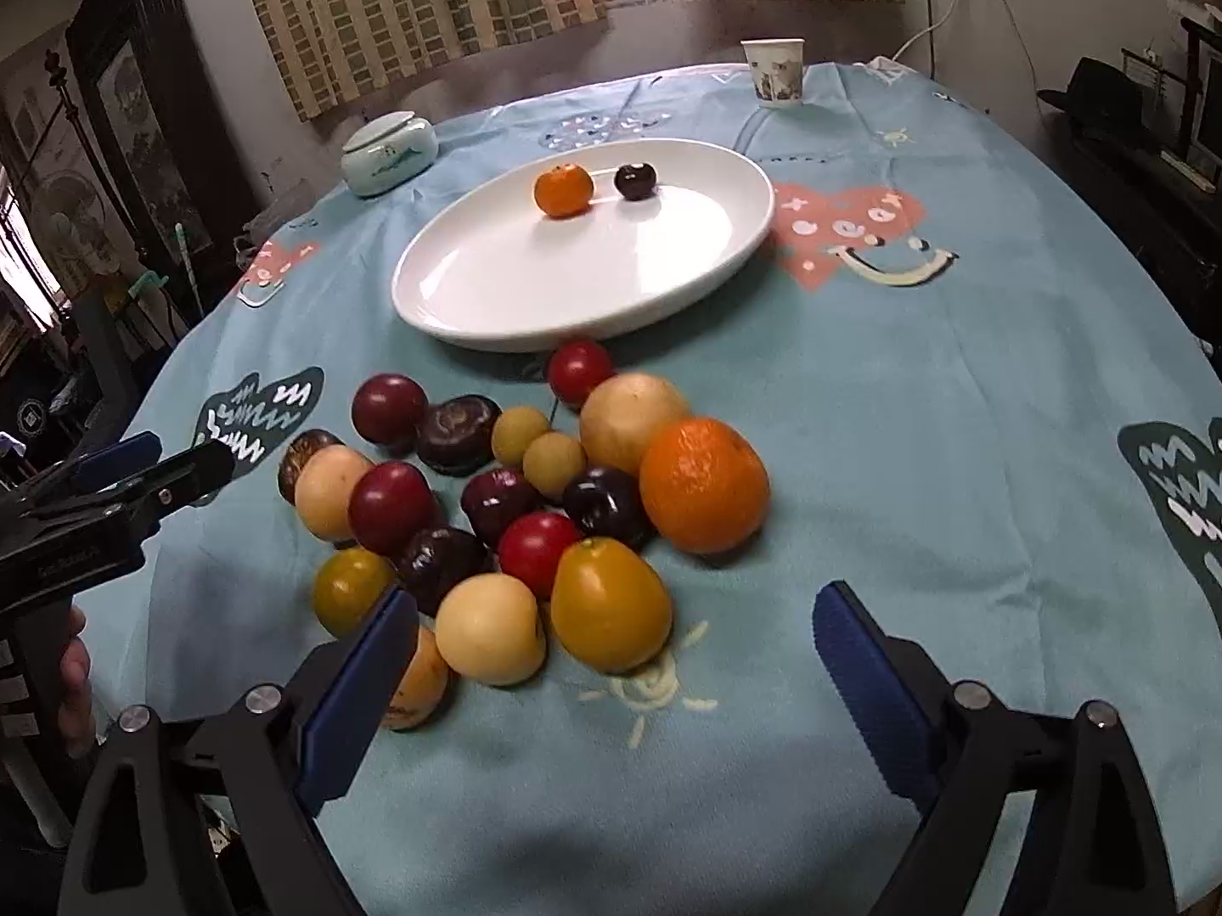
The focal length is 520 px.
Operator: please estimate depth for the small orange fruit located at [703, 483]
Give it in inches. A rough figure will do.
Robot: About 6 inches.
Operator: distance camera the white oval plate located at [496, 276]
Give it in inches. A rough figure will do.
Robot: About 13 inches.
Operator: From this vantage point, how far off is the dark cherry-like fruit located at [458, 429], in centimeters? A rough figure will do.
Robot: About 23 centimeters.
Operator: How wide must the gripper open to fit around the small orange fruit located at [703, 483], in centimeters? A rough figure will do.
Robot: About 4 centimeters.
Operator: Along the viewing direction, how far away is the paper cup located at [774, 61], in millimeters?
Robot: About 439 millimeters.
